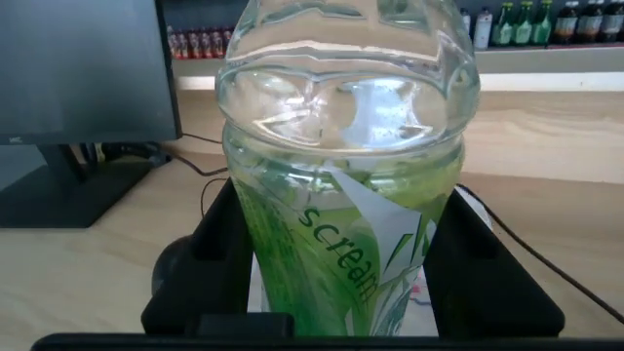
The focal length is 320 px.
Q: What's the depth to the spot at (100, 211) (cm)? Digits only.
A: 47.2
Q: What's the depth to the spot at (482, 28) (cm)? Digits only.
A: 147.7
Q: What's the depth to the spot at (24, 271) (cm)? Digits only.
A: 39.3
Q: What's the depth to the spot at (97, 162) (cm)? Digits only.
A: 60.3
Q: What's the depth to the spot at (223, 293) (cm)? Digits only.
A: 7.2
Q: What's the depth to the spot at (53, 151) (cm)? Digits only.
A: 50.5
